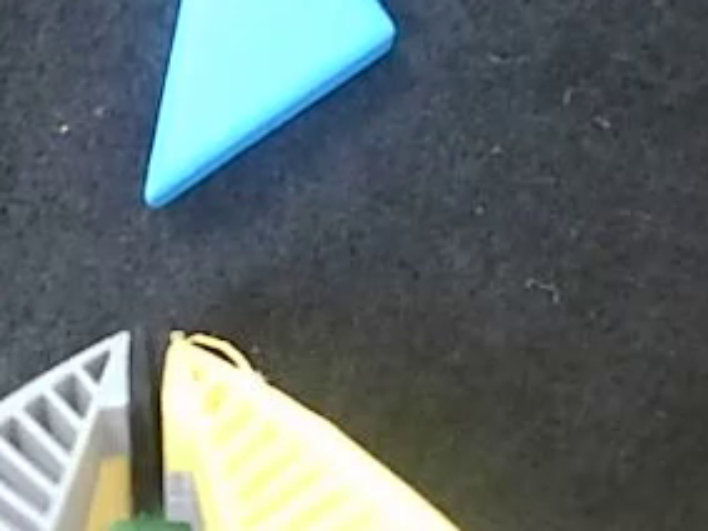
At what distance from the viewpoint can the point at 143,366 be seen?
131 millimetres

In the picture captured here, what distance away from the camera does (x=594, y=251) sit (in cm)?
13.5

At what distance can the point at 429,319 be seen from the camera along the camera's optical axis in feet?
0.439

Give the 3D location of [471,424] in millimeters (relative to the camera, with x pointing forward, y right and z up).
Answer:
(134, 13, -18)

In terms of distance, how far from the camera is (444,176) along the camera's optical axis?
13.4 cm

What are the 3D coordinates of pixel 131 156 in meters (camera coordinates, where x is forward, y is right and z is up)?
(0.132, -0.026, 0.013)

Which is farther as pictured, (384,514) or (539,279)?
(539,279)

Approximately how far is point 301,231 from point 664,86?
0.044m

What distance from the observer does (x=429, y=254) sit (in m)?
0.134

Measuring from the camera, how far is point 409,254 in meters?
0.134

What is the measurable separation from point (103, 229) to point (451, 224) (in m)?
0.041

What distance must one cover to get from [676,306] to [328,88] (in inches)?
1.82

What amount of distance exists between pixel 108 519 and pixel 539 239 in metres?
0.057

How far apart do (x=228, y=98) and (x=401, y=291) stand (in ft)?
0.099

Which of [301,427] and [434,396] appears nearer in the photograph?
[301,427]

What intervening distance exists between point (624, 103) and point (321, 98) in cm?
3.4

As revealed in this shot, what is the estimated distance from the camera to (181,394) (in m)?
0.118

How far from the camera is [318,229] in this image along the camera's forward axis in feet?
0.437

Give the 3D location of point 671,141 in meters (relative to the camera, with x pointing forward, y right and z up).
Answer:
(0.135, 0.036, 0.014)

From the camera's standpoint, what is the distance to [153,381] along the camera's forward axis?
0.435 feet
